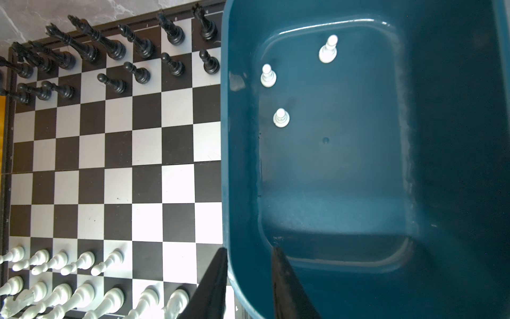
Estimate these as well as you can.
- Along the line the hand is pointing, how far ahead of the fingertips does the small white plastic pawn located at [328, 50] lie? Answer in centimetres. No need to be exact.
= 13
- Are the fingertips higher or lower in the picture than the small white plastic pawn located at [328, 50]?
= lower
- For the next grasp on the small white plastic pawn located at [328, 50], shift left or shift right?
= right
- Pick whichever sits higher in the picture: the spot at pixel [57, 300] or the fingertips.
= the fingertips
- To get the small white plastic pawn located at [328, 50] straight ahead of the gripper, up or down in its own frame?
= up
